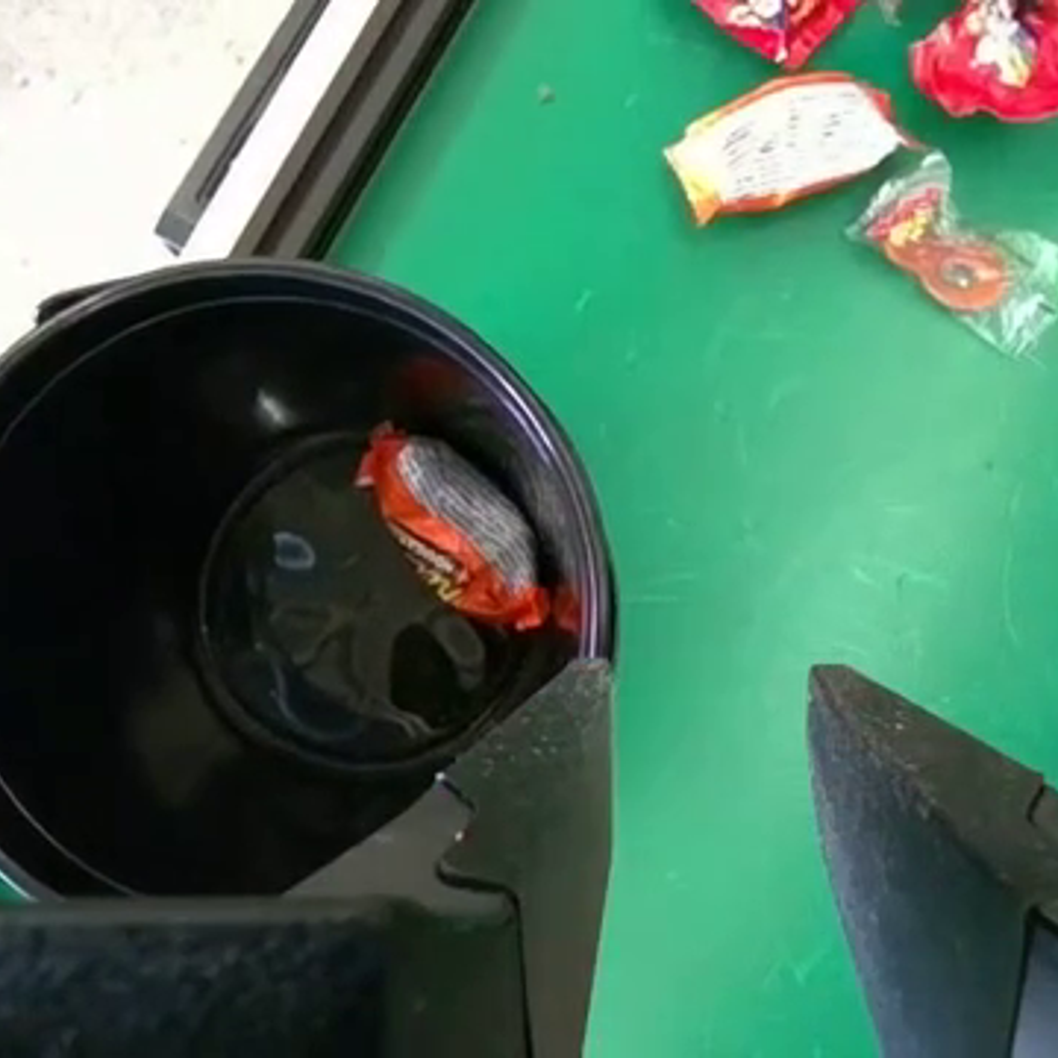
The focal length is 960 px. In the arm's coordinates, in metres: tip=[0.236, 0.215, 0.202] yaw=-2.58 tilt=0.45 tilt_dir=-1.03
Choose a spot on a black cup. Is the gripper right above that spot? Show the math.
Black cup: pixel (239, 589)
Where the gripper would land: (655, 658)
Error right in the image ≈ -0.133 m
Error up in the image ≈ 0.023 m
Image right, in the arm's axes = (cos(yaw), sin(yaw)) = (cos(-2.58), sin(-2.58)) = (-0.846, -0.533)
Image up, in the arm's axes = (-sin(yaw), cos(yaw)) = (0.533, -0.846)
Move = error right * image right + error up * image up = -0.133 * (-0.846, -0.533) + 0.023 * (0.533, -0.846) = (0.125, 0.051) m
Goal = tip + move = (0.236, 0.215) + (0.125, 0.051) = (0.361, 0.266) m
Distance to move = sqrt(0.125^2 + 0.051^2) = 0.135 m
Lined up (within 0.02 m)? 0.135 >= 0.02, so no
